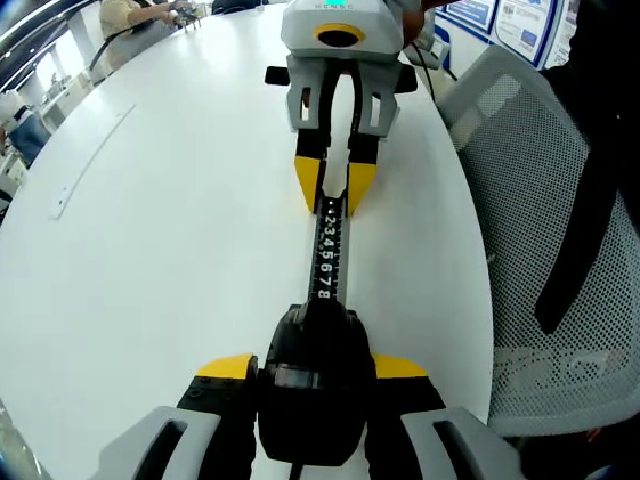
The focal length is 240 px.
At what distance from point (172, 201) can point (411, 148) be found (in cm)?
27.6

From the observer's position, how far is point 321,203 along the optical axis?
20.4 centimetres

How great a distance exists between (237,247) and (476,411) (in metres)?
0.255

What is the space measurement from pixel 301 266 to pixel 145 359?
0.539 feet

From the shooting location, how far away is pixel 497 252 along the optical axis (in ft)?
0.733

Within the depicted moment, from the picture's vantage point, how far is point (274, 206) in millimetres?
218

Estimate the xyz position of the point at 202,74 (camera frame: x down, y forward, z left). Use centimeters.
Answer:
(-35.4, 38.1, 24.9)

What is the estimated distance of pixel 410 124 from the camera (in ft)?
0.922

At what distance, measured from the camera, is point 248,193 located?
0.737 ft

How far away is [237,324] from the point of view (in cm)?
17.0

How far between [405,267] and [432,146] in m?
0.171

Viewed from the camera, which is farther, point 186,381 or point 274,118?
point 274,118

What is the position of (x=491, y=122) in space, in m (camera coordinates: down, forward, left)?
(-0.173, 0.256, -0.249)

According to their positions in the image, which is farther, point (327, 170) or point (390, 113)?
point (327, 170)

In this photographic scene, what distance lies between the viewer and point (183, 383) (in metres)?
0.143

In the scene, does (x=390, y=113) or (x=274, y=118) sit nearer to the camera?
(x=390, y=113)

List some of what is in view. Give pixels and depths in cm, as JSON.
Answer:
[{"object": "black tape measure", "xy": [312, 407], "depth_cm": 7.3}]

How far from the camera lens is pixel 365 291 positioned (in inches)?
7.25
